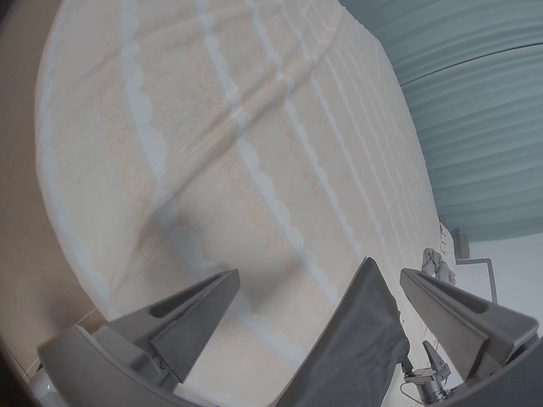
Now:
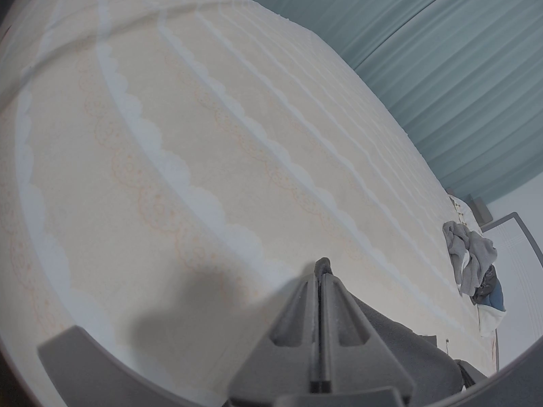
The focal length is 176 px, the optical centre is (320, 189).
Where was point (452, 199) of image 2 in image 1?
[442, 228]
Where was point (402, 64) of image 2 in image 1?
[445, 97]
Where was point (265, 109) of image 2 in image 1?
[365, 173]
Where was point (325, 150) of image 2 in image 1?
[382, 198]
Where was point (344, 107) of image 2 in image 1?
[393, 153]
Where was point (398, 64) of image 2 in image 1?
[441, 95]
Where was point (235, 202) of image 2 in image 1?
[357, 231]
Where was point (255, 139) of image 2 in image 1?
[362, 198]
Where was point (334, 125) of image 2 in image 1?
[387, 176]
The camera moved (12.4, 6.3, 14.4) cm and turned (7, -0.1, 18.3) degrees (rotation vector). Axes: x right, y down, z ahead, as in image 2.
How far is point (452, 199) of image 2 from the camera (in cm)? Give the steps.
Match in image 1: (442, 228)
Lens distortion: too large to triangulate
Depth by eye ≈ 112.0 cm
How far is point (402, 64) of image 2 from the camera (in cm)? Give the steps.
Match in image 1: (445, 97)
Lens distortion: too large to triangulate
Depth by eye ≈ 105.0 cm
